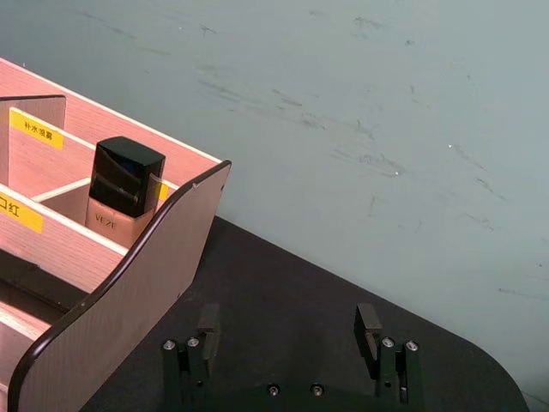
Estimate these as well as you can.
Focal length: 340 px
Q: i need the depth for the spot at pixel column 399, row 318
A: roughly 45.4 cm
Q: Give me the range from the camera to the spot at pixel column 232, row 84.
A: roughly 43.1 cm
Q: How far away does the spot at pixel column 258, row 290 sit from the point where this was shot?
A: roughly 37.2 cm
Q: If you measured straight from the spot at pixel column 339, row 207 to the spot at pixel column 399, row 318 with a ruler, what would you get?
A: roughly 17.1 cm
